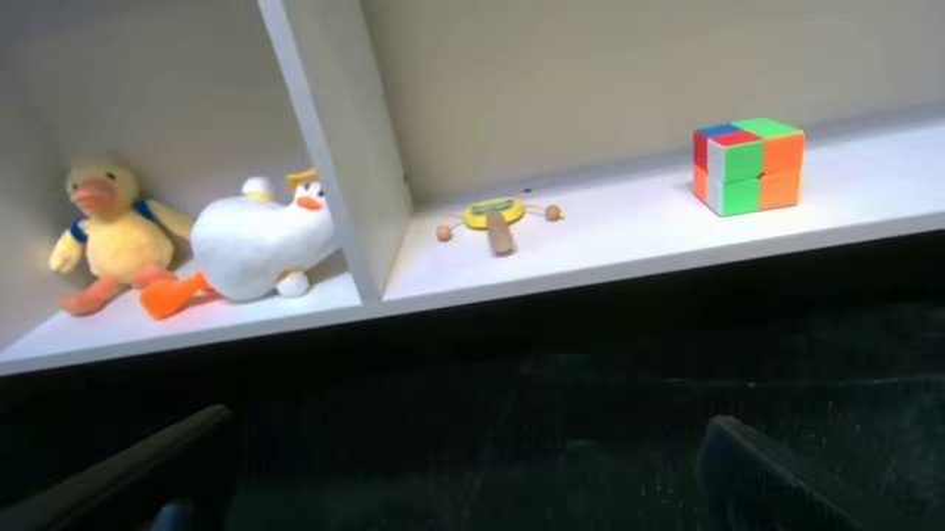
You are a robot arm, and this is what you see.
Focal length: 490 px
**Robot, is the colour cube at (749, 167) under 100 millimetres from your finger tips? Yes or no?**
no

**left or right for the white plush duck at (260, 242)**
left

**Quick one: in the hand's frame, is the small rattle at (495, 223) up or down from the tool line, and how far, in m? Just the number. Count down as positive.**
0.071

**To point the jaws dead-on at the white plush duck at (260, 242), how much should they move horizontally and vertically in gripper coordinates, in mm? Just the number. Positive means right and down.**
[-148, 66]

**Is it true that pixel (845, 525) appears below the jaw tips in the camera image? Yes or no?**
yes

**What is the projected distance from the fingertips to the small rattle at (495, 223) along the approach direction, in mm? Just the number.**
271

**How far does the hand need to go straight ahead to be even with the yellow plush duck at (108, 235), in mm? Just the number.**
299

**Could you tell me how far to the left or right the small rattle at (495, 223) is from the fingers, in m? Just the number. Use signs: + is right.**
0.014

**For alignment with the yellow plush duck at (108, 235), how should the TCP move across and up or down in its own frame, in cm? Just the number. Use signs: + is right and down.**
[-31.7, 9.6]

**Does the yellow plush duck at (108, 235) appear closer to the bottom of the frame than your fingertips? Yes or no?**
no

